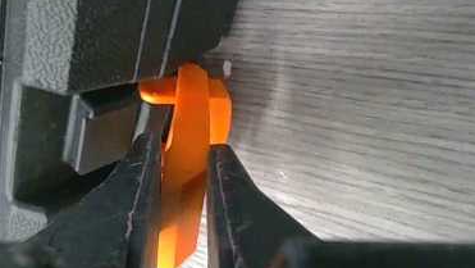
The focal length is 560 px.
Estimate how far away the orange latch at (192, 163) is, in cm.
14.7
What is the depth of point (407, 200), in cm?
14.5
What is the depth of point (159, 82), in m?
0.152
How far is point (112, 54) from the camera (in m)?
0.131
